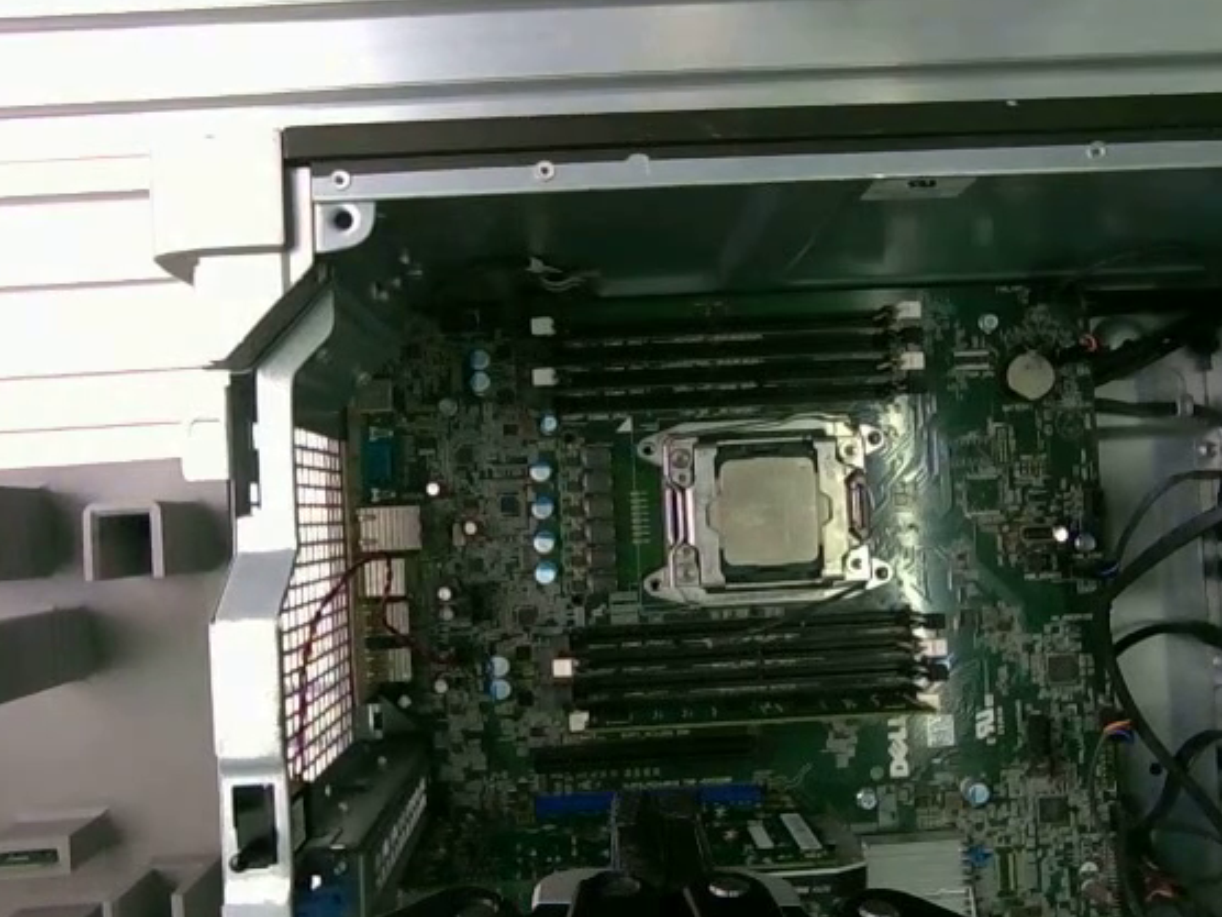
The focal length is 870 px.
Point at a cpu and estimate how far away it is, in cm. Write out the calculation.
Location: (765, 502)
Endpoints: (762, 444), (769, 569)
Size in the image = sqrt((769 - 762)^2 + (569 - 444)^2) = 125 px
Actual size ≈ 5.1 cm
Distance from the camera = focal length * actual size / size in the image = 870 * 5.1 / 125 = 35.5 cm
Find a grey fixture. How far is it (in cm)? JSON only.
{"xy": [34, 652], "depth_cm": 33.7}
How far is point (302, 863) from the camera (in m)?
0.218
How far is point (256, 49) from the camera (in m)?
0.380
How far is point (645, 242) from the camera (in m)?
0.281
